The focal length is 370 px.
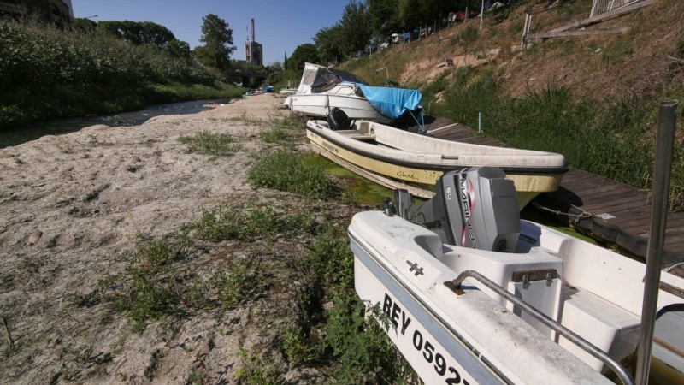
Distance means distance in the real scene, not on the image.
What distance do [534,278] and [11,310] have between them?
12.0ft

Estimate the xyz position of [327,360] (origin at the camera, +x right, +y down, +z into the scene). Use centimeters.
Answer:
(-10, 112, 246)

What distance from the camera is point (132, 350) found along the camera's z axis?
7.77 ft

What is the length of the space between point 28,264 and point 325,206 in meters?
3.12

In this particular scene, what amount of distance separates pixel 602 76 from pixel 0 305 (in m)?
10.7

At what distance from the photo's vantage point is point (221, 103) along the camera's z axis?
22984 mm

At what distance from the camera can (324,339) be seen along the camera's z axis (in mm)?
2504

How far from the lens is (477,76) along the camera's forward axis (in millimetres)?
14016

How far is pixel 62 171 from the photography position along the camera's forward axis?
234 inches

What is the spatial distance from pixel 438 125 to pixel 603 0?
697cm

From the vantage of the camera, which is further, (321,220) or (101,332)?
(321,220)

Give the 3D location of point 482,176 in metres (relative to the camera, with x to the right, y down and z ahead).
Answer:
(1.02, -0.11, 2.67)

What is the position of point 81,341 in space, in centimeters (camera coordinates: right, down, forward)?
(-172, 99, 244)

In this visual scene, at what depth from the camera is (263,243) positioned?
12.4 feet

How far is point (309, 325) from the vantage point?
9.08ft

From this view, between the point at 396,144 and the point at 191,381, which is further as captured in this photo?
the point at 396,144

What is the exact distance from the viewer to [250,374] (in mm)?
2145

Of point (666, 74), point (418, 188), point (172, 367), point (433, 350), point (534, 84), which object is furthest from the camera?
point (534, 84)

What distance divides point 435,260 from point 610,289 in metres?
1.20

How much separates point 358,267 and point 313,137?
5.87 meters

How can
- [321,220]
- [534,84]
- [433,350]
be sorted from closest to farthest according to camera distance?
[433,350], [321,220], [534,84]

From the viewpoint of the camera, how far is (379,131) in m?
8.25

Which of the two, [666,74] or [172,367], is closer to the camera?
[172,367]
